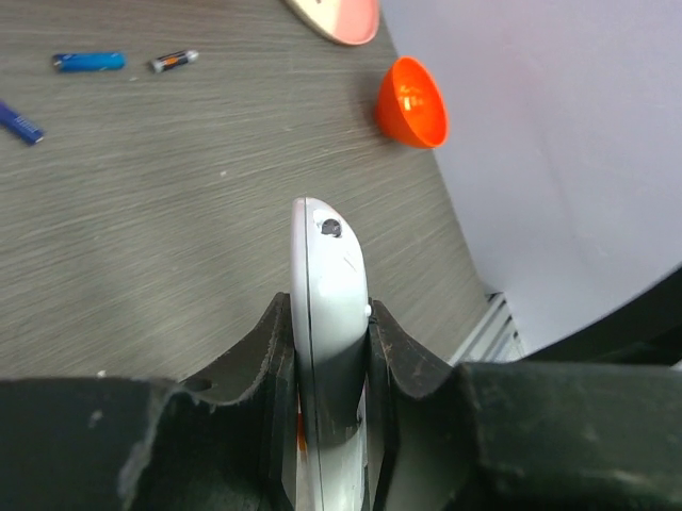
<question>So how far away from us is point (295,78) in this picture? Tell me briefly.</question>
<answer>Estimated at 42.7 centimetres.</answer>
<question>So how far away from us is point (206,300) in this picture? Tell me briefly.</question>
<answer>Estimated at 30.4 centimetres.</answer>
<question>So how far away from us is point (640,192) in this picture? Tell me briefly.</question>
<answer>Estimated at 52.6 centimetres.</answer>
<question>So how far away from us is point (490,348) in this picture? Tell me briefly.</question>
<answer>Estimated at 61.8 centimetres.</answer>
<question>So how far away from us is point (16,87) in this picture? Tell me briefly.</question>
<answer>Estimated at 24.3 centimetres.</answer>
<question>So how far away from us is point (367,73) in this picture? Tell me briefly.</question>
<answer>Estimated at 52.8 centimetres.</answer>
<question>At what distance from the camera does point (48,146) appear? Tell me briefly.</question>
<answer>Approximately 24.9 centimetres.</answer>
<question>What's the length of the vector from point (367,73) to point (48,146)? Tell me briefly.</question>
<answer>Roughly 38.6 centimetres in a straight line.</answer>
